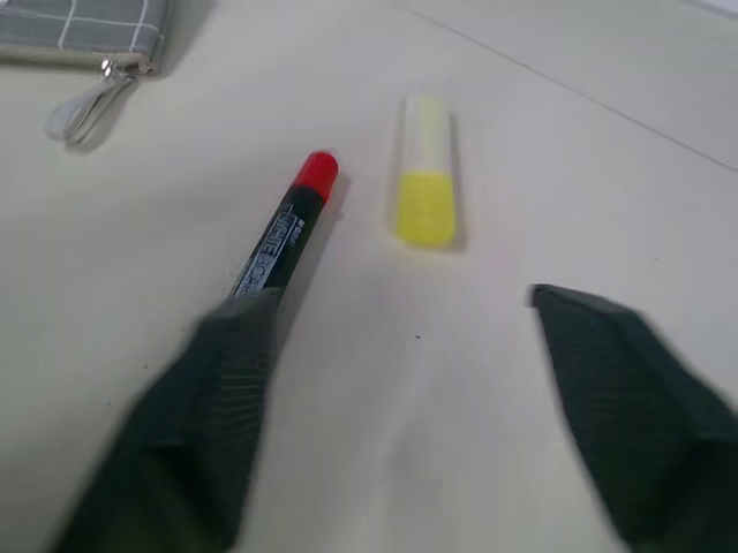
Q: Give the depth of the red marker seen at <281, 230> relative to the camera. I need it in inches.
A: ~7.3 in.
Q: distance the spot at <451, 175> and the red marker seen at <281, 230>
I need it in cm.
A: ~10.4 cm.
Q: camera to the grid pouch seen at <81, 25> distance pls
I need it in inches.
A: ~10.1 in.
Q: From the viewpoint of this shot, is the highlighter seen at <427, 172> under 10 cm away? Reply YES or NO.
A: NO.
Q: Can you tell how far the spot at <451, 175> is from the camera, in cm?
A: ~24.1 cm.
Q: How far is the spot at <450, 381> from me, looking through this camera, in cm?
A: ~16.8 cm.
